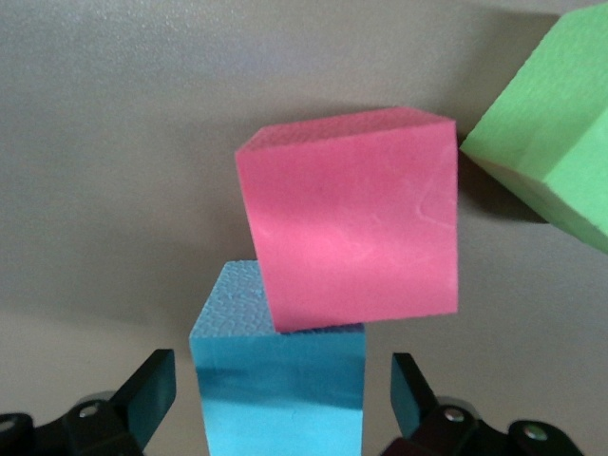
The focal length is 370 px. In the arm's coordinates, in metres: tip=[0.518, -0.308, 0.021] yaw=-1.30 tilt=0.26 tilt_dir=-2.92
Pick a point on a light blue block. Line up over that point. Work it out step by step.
Light blue block: pixel (281, 394)
Going straight down, the gripper lands at: (283, 371)
Error right in the image ≈ 0.002 m
Error up in the image ≈ 0.015 m (measured parallel to the ground, though from here the point appears below the landing spot)
Image right, in the arm's axes = (cos(yaw), sin(yaw)) = (cos(-1.30), sin(-1.30)) = (0.267, -0.964)
Image up, in the arm's axes = (-sin(yaw), cos(yaw)) = (0.964, 0.267)
Move = error right × image right + error up × image up = 0.002 × (0.267, -0.964) + 0.015 × (0.964, 0.267) = (0.015, 0.002) m
New position = tip + move = (0.518, -0.308) + (0.015, 0.002) = (0.533, -0.306) m
Length of the move = √(0.015² + 0.002²) = 0.015 m
Lined up before the move (within 0.02 m)? 0.015 < 0.02, so yes
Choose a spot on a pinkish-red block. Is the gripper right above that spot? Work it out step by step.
Pinkish-red block: pixel (349, 195)
Going straight down, the gripper lands at: (283, 371)
Error right in the image ≈ 0.025 m
Error up in the image ≈ 0.089 m
Image right, in the arm's axes = (cos(yaw), sin(yaw)) = (cos(-1.30), sin(-1.30)) = (0.267, -0.964)
Image up, in the arm's axes = (-sin(yaw), cos(yaw)) = (0.964, 0.267)
Move = error right × image right + error up × image up = 0.025 × (0.267, -0.964) + 0.089 × (0.964, 0.267) = (0.092, 0.000) m
New position = tip + move = (0.518, -0.308) + (0.092, 0.000) = (0.610, -0.308) m
Length of the move = √(0.092² + 0.000²) = 0.092 m
Lined up (within 0.02 m)? 0.092 ≥ 0.02, so no
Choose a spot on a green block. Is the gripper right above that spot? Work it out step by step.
Green block: pixel (539, 140)
Going straight down, the gripper lands at: (283, 371)
Error right in the image ≈ 0.083 m
Error up in the image ≈ 0.101 m
Image right, in the arm's axes = (cos(yaw), sin(yaw)) = (cos(-1.30), sin(-1.30)) = (0.267, -0.964)
Image up, in the arm's axes = (-sin(yaw), cos(yaw)) = (0.964, 0.267)
Move = error right × image right + error up × image up = 0.083 × (0.267, -0.964) + 0.101 × (0.964, 0.267) = (0.120, -0.053) m
New position = tip + move = (0.518, -0.308) + (0.120, -0.053) = (0.638, -0.361) m
Length of the move = √(0.120² + (-0.053)²) = 0.131 m
Lined up (within 0.02 m)? 0.131 ≥ 0.02, so no
